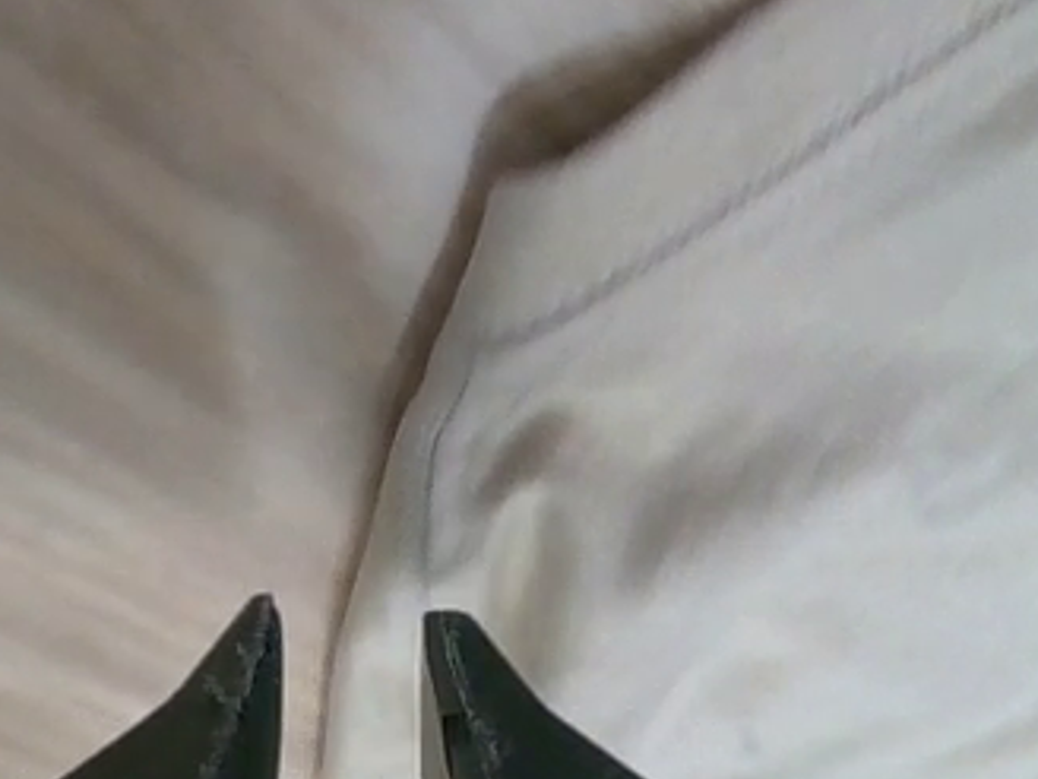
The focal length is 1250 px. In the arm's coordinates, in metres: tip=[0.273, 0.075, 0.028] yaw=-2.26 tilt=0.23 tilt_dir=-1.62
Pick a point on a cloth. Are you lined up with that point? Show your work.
Cloth: pixel (900, 429)
Going straight down, the gripper lands at: (328, 505)
Error right in the picture ~ 0.080 m
Error up in the picture ~ 0.004 m
Picture right, in the arm's axes = (cos(yaw), sin(yaw)) = (cos(-2.26), sin(-2.26)) = (-0.636, -0.772)
Picture up, in the arm's axes = (-sin(yaw), cos(yaw)) = (0.772, -0.636)
Move = error right * picture right + error up * picture up = 0.080 * (-0.636, -0.772) + 0.004 * (0.772, -0.636) = (-0.048, -0.064) m
Target = tip + move = (0.273, 0.075) + (-0.048, -0.064) = (0.225, 0.011) m
Distance to move = sqrt((-0.048)**2 + (-0.064)**2) = 0.080 m
Lined up (within 0.02 m)? 0.080 >= 0.02, so no
